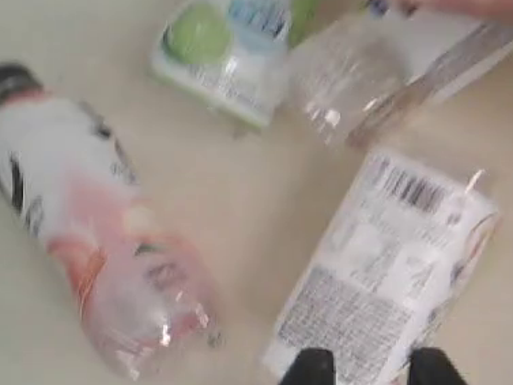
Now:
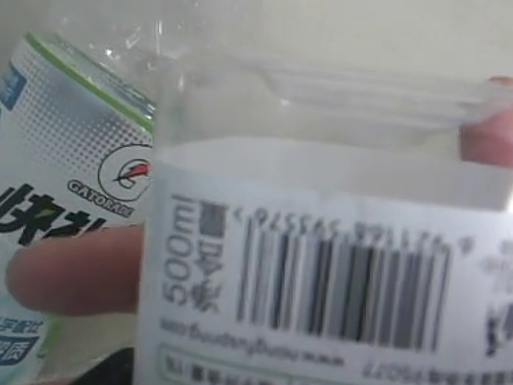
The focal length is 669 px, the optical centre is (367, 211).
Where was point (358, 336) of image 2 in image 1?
moved
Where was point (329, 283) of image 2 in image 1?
moved
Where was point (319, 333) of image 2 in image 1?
moved
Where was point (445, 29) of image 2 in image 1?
out of view
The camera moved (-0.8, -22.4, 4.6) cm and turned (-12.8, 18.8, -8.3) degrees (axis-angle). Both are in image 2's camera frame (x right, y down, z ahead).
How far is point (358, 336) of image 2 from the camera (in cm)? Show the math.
Same point in image 1: it moved, so can't triangulate
Estimated depth ~ 8.0 cm
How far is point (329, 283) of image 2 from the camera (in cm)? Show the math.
Same point in image 1: it moved, so can't triangulate
Estimated depth ~ 8.0 cm
